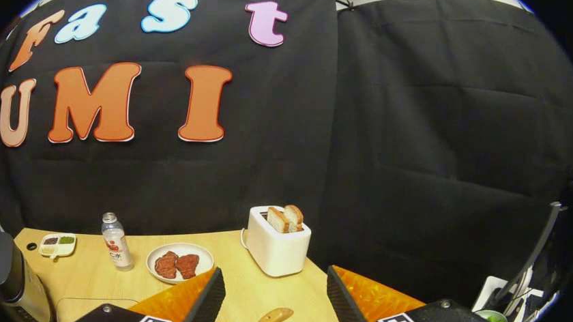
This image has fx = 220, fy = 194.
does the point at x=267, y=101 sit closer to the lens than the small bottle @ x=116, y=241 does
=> No.
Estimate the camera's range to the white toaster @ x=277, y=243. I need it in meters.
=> 0.521 meters.
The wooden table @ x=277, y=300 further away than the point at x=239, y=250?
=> No.
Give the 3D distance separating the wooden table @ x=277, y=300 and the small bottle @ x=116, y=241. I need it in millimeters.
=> 463 millimeters.
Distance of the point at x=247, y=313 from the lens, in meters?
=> 0.387 meters.
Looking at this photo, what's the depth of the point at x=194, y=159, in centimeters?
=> 76.9 centimeters.
